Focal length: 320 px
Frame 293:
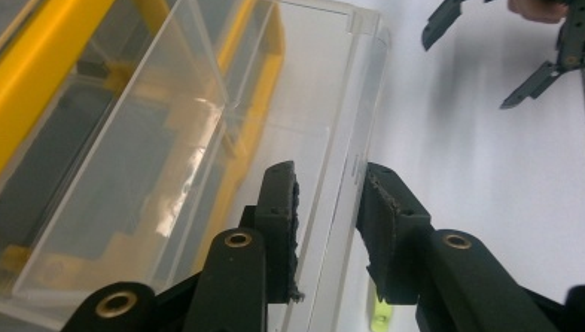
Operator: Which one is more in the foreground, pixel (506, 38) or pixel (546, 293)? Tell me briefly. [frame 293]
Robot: Closer: pixel (546, 293)
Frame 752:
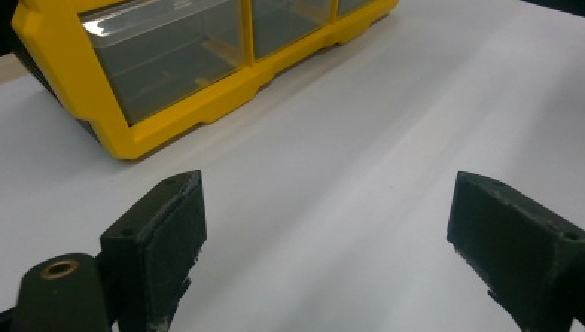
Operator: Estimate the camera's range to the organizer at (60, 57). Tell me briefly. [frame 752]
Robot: 6.5 inches.
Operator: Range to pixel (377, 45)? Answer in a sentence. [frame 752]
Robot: That's 14.7 inches.
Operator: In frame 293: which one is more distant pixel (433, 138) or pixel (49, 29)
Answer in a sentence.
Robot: Pixel (433, 138) is the more distant one.
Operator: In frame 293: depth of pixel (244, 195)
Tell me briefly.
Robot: Maybe 11.6 inches.
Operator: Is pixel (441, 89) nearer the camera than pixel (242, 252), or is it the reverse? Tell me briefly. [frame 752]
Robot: Closer: pixel (242, 252)
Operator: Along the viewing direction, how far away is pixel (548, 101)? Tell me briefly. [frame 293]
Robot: Estimated at 12.8 inches.
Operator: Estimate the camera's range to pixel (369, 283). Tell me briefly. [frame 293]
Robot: Roughly 10.4 inches.
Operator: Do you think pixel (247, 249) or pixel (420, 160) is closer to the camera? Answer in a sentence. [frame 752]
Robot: Pixel (247, 249) is closer to the camera.
